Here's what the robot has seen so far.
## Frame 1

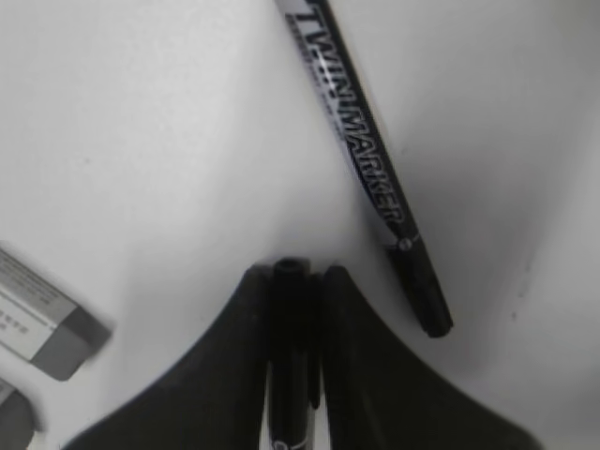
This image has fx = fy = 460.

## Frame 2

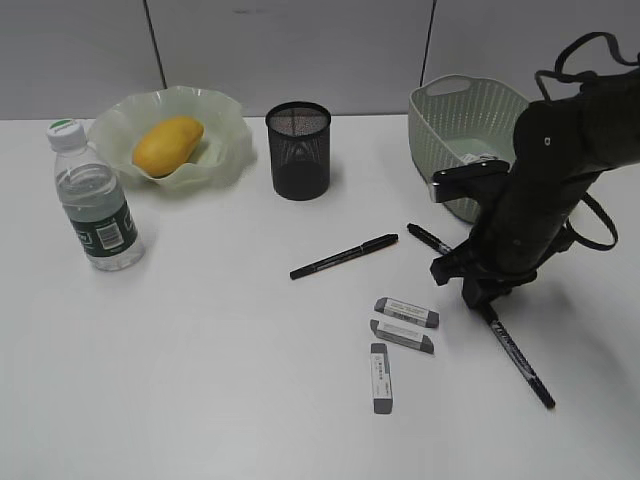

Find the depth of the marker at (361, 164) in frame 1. 10.3 centimeters
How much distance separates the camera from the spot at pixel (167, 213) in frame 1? 11.6 centimeters
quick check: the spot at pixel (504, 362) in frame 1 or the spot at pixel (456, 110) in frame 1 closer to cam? The spot at pixel (456, 110) in frame 1
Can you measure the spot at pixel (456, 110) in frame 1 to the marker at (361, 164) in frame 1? 2.6 centimeters
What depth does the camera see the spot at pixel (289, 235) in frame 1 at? 11.7 centimeters
